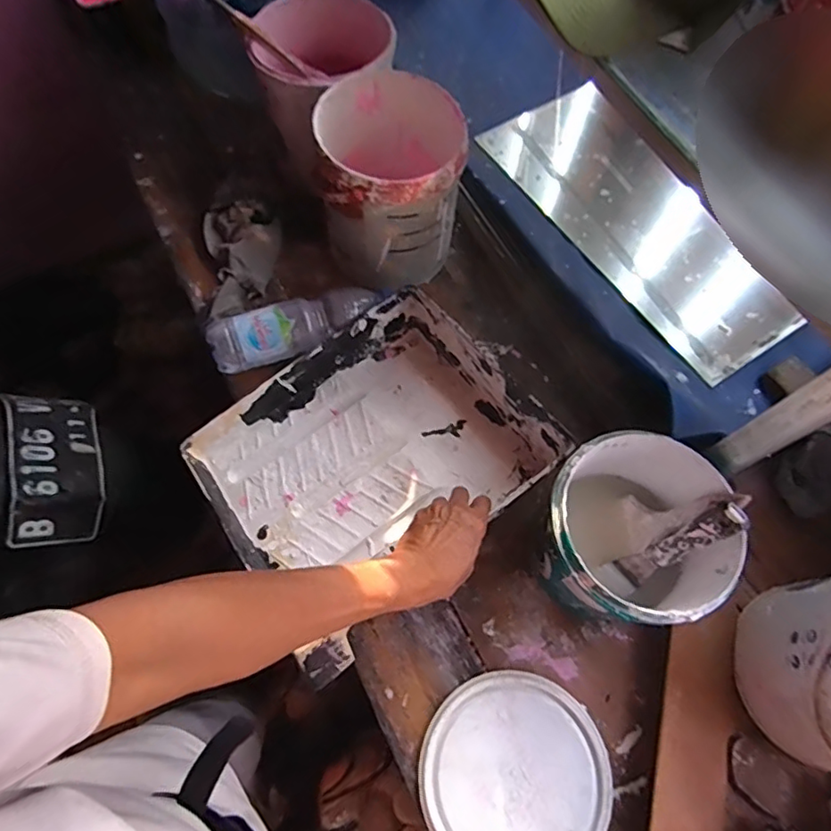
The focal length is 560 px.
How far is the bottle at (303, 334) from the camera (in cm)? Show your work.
Edges: (210, 347), (380, 300)
True size: about 22.1 cm
Apparent size = sqrt((380 - 210)^2 + (347 - 300)^2) = 176 px
Distance = focal length * true size / apparent size = 560 * 22.1 / 176 = 70.3 cm
